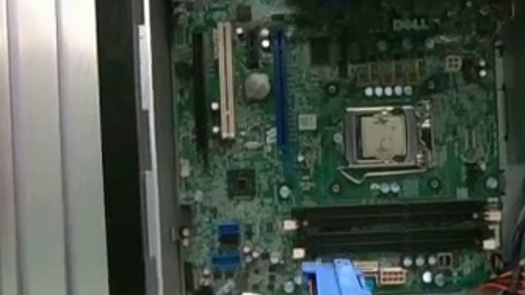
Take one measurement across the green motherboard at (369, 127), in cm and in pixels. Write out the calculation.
Actual size ≈ 24.3 cm
Edge pixels: (178, 132), (498, 125)
Size in the image = √((498 - 178)² + (132 - 125)²) = 320 px
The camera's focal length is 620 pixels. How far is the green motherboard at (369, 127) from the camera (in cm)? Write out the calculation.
Distance from the camera = focal length × actual size / size in the image = 620 × 24.3 / 320 = 47.1 cm
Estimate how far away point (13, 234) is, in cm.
49.5
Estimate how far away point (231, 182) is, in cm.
47.2
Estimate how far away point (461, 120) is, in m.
0.470
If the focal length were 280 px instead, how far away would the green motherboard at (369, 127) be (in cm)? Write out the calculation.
Distance from the camera = focal length × actual size / size in the image = 280 × 24.3 / 320 = 21.3 cm
